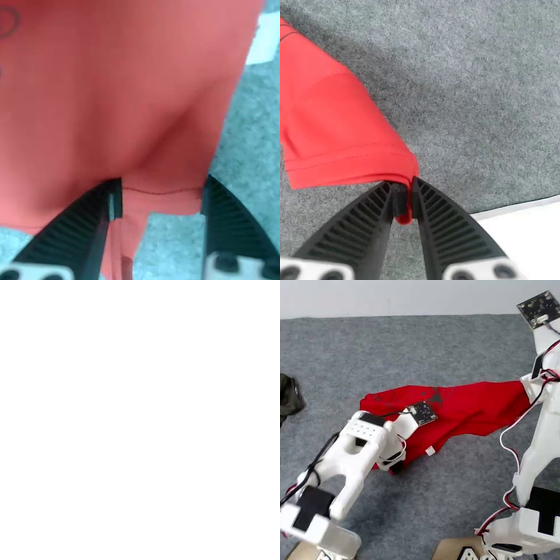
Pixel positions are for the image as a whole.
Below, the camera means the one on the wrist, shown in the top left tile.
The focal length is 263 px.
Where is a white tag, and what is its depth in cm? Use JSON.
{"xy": [266, 38], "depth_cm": 10.8}
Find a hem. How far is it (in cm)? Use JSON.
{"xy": [170, 202], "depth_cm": 12.5}
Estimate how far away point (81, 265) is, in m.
0.081
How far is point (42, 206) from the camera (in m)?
0.128
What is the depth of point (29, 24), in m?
0.101
